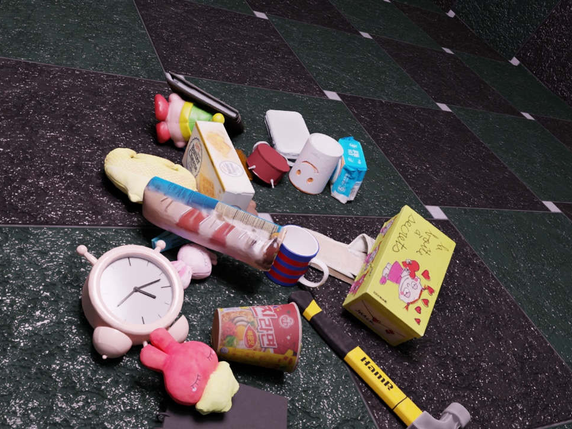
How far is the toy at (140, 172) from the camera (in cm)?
96.4
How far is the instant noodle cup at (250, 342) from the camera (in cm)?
76.8
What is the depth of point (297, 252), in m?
0.889
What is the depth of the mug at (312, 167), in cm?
116.4
